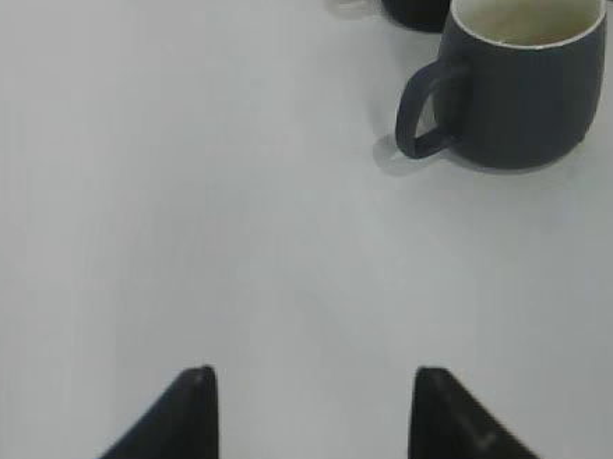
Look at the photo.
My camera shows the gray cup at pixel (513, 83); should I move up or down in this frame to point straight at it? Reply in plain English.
The answer is up.
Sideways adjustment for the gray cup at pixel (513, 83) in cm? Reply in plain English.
10.5 cm to the right, approximately.
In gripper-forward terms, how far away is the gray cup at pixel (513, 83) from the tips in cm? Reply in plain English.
25.0 cm ahead.
